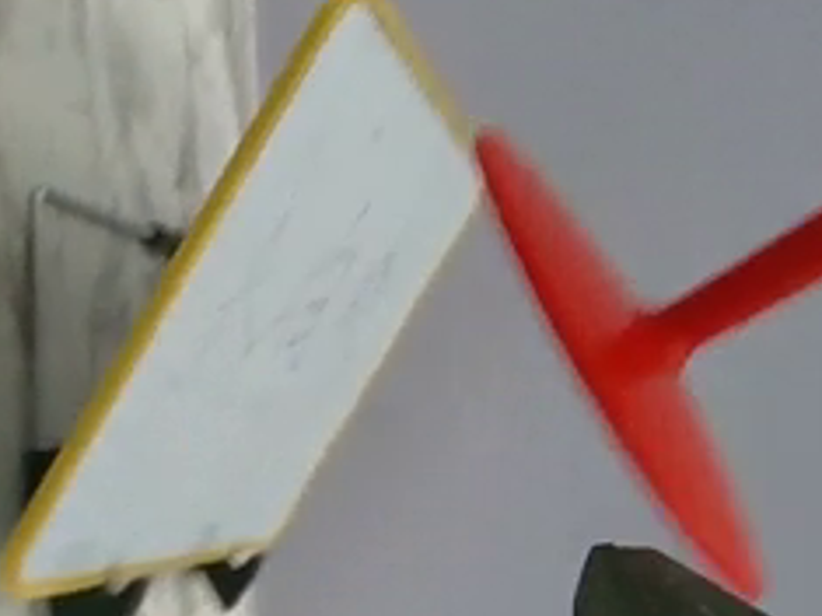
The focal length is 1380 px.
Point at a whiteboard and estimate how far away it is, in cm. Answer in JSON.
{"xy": [327, 229], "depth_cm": 48.3}
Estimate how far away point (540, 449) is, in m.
0.715
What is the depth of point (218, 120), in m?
0.706
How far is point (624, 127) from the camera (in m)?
0.721
